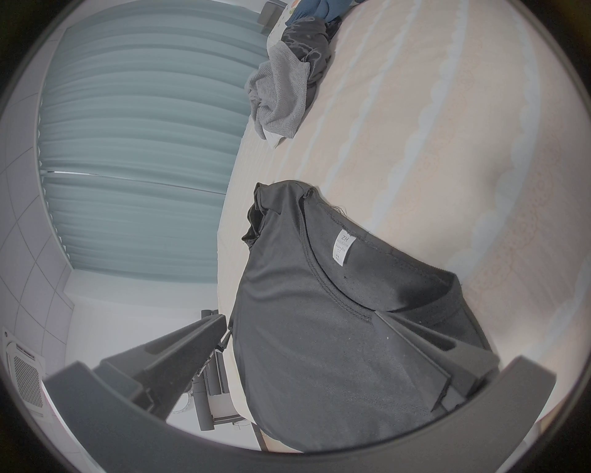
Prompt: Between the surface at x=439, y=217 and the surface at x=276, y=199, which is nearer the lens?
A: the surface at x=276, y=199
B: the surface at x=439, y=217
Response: B: the surface at x=439, y=217

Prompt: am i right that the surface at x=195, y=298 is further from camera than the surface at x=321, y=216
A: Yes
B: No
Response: A: Yes

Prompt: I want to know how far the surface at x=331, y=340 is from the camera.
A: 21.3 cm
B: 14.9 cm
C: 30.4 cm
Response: B: 14.9 cm

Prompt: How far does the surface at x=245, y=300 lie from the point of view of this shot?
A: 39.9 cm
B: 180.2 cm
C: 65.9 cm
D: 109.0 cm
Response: A: 39.9 cm

